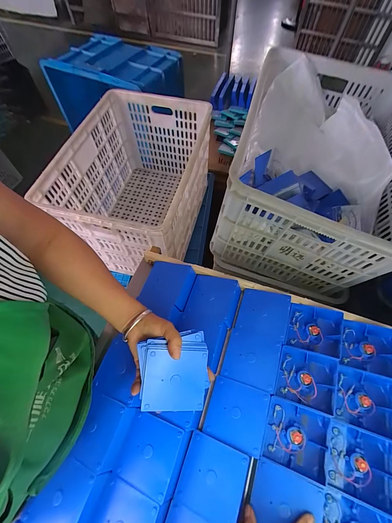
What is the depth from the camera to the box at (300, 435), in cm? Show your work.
Opposite edges: (272, 397), (324, 485)
Physical size across the view ≈ 16.6 cm
Size in the image = √((324 - 272)² + (485 - 397)²) = 102 px
Focal length ≈ 240 px
Depth = focal length · physical size / size in the image = 240 · 16.6 / 102 = 39.1 cm
